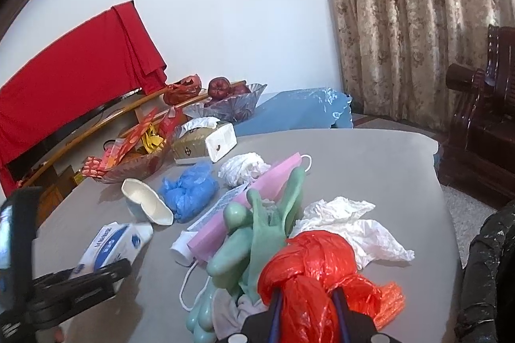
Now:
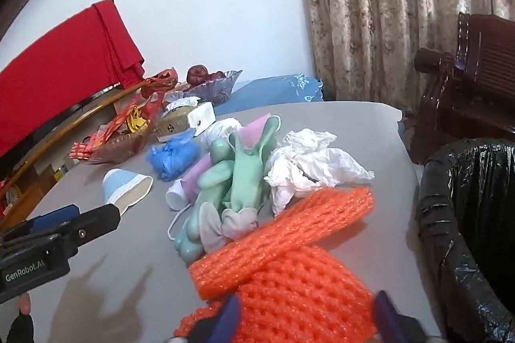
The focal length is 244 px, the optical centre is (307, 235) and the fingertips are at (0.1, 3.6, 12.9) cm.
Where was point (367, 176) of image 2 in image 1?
[406, 257]
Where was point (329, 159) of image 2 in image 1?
[364, 233]
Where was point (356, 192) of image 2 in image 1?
[389, 292]
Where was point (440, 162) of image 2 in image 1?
[489, 246]
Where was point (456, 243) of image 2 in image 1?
out of view
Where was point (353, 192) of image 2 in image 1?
[386, 292]
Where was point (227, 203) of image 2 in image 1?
[244, 286]
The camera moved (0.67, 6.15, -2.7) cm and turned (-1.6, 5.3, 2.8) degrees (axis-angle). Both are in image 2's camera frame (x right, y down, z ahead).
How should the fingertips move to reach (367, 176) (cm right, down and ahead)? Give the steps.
In image 1: (406, 257)
Lens distortion: small
Corrected for the turn = (406, 257) rotated by (1.6, -5.3, -2.8) degrees = (381, 245)
Shift in y = 245 - 176 = 69 px
Pixels from centre = 245 - 235 = 10 px
Depth = (focal length × move down - pixels from centre × move ahead) / shift = (244 × 6.15 - 10 × (-2.7)) / 69 = (1500.6 - (-27)) / 69 = 1527.6 / 69 = 22.1 cm
Right of the camera ≈ 5.7 cm
Down from the camera ≈ -5.6 cm
From the fingertips = (right, down, depth) - fingertips = (5.7, -5.6, 22.1) - (0.1, 3.6, 12.9) = (5.6, -9.2, 9.2) cm
Between the fingers? no
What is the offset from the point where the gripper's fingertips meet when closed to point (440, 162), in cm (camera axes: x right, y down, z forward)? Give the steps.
In image 1: (489, 246)
Lens distortion: too large to triangulate
Estimated depth ≈ 18.5 cm
Right of the camera ≈ 11.7 cm
Down from the camera ≈ -6.4 cm
From the fingertips = (right, down, depth) - fingertips = (11.7, -6.4, 18.5) - (0.1, 3.6, 12.9) = (11.6, -10.0, 5.6) cm
Between the fingers? no
